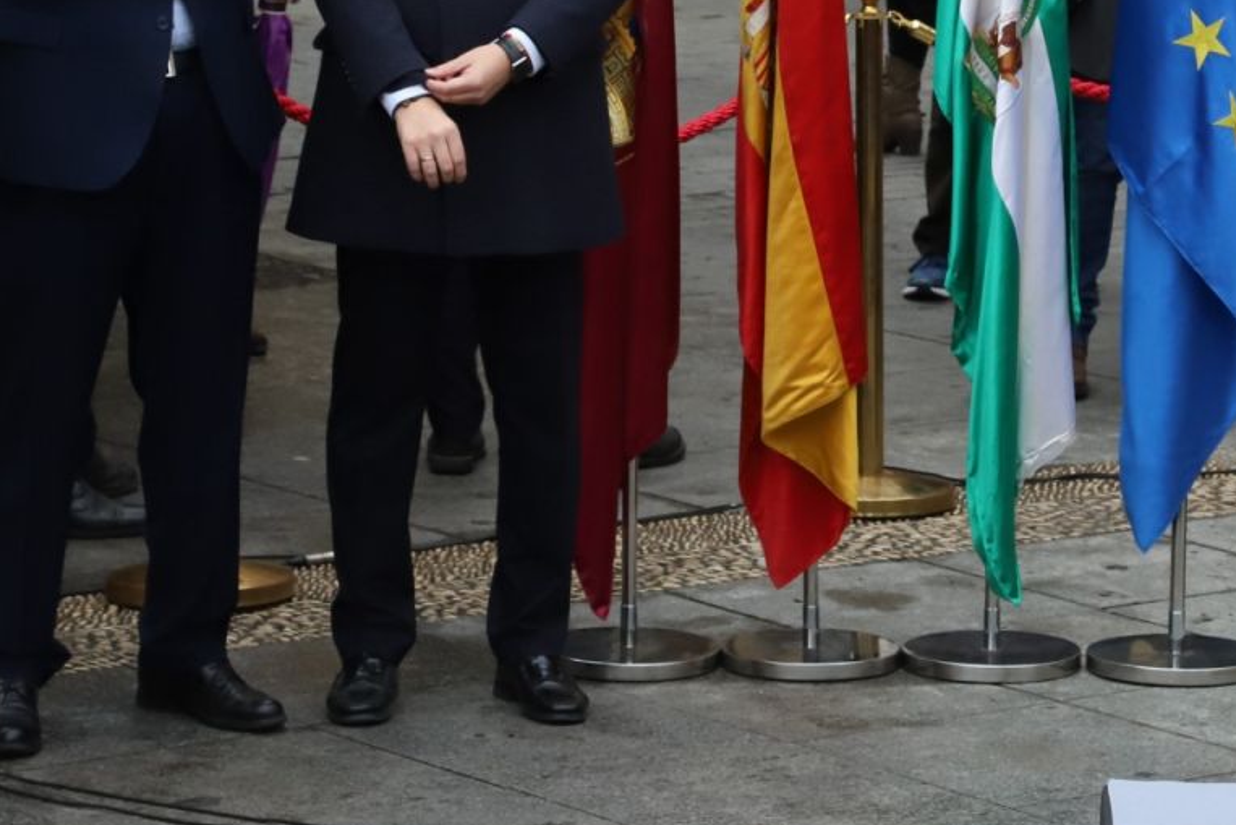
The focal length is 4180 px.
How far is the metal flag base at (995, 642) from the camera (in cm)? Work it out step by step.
Edges: (901, 647), (1081, 654)
True span ≈ 33.9 cm
Span in pixels = sqrt((1081 - 901)^2 + (654 - 647)^2) = 180 px
Depth = focal length * true span / span in pixels = 4180 * 33.9 / 180 = 787.2 cm
